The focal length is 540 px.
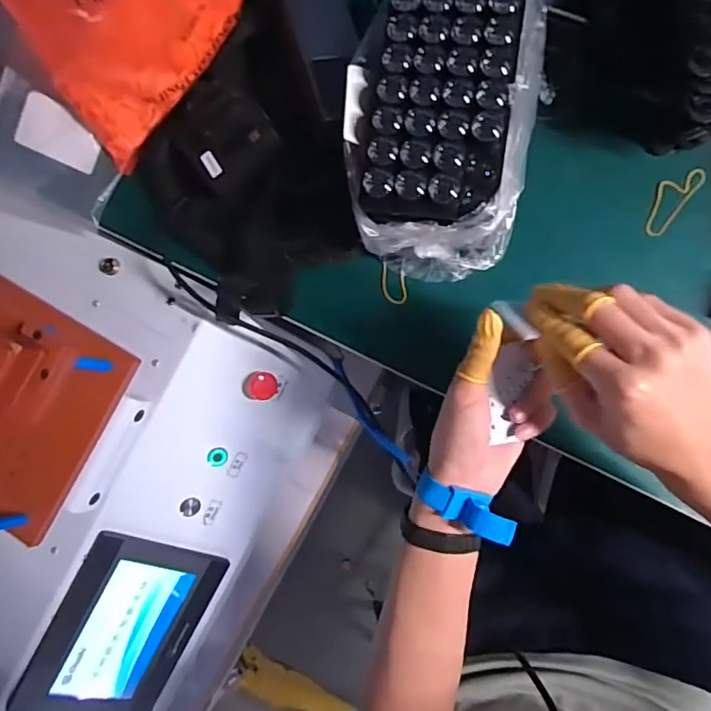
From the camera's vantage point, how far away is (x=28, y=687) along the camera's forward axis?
510 mm

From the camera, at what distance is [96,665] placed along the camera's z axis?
54.3cm

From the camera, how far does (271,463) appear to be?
597 mm

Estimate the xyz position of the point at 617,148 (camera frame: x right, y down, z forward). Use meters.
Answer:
(0.224, -0.177, 0.466)

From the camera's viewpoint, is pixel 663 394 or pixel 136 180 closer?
pixel 663 394

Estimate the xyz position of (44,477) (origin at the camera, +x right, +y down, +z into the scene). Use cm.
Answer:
(-26.3, 10.4, 45.2)

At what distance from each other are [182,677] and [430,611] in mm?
385

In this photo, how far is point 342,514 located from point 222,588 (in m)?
0.499

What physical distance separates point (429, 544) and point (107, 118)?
0.465 metres

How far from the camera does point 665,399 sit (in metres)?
0.302

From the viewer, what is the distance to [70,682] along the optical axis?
531 millimetres

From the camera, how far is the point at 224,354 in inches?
21.23

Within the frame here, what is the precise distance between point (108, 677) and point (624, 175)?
695 mm

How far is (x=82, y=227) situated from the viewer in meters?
0.540

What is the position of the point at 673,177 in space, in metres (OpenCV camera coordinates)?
(0.267, -0.149, 0.459)

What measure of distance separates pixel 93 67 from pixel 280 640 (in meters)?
1.018

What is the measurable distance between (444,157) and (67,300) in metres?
0.394

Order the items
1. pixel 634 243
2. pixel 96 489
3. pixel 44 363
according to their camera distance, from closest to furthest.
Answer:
pixel 44 363 → pixel 634 243 → pixel 96 489

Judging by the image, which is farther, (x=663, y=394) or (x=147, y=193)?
(x=147, y=193)

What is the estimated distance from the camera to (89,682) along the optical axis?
1.780 feet

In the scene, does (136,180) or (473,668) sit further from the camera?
(136,180)

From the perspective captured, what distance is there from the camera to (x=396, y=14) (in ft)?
1.320

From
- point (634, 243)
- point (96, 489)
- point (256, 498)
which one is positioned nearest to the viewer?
point (634, 243)
